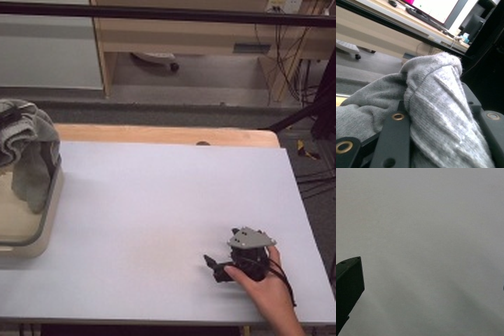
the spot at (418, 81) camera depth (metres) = 0.08
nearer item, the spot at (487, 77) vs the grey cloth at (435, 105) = grey cloth at (435, 105)
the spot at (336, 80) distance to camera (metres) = 1.36
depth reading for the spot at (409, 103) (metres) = 0.08
